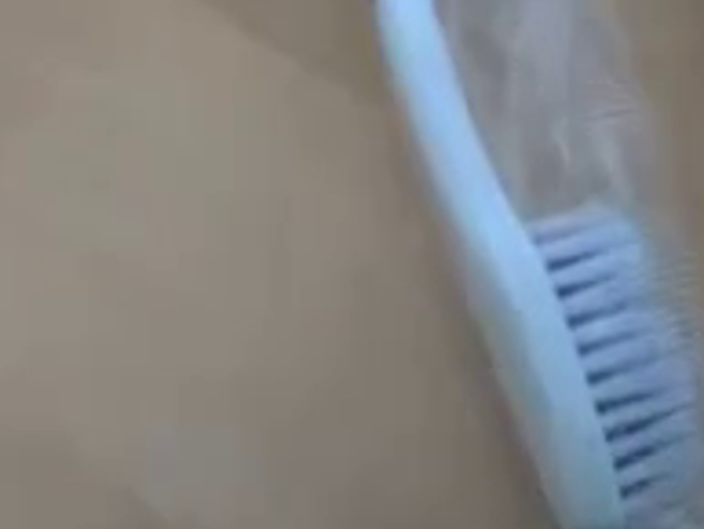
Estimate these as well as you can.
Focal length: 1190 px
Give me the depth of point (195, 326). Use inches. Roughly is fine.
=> around 5 in
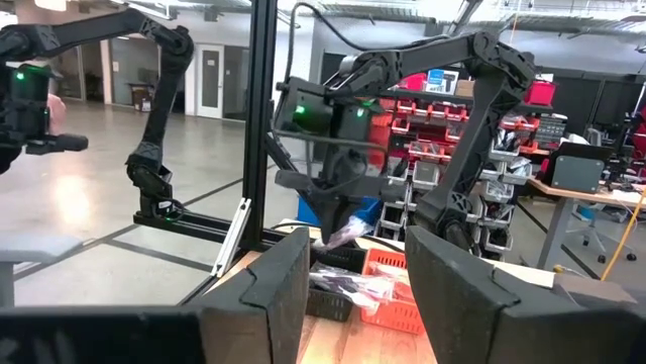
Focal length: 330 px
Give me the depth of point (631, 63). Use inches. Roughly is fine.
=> around 150 in
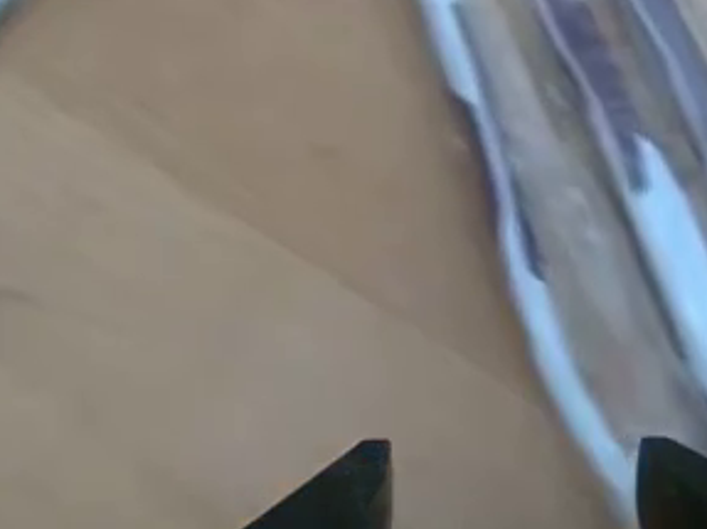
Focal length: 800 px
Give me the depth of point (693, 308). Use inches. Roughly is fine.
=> around 6 in
